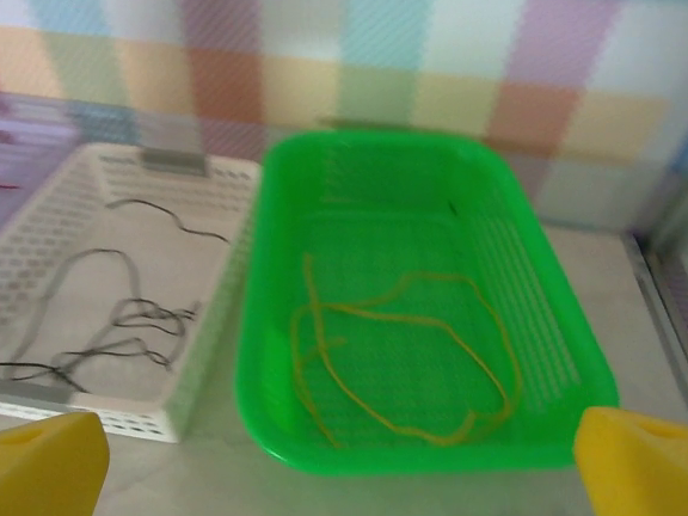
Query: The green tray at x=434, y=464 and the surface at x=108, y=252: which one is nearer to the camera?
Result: the green tray at x=434, y=464
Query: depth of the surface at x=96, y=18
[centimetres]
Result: about 51.0 centimetres
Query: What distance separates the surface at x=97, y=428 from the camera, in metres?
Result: about 0.091 metres
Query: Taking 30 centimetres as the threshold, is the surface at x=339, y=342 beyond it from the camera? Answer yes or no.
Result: yes
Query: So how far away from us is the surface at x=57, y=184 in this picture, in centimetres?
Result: about 47.1 centimetres
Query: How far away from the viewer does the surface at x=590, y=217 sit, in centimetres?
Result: about 61.4 centimetres
